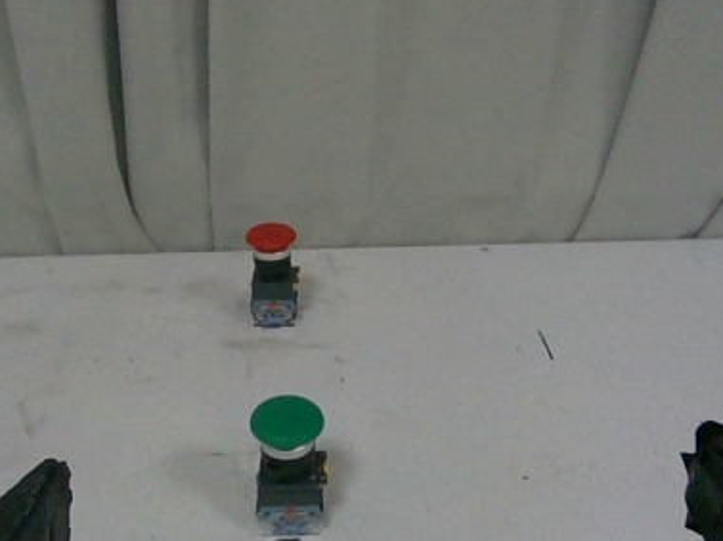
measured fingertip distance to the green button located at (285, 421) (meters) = 0.286
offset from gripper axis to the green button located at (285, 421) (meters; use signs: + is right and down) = [-0.011, 0.179]
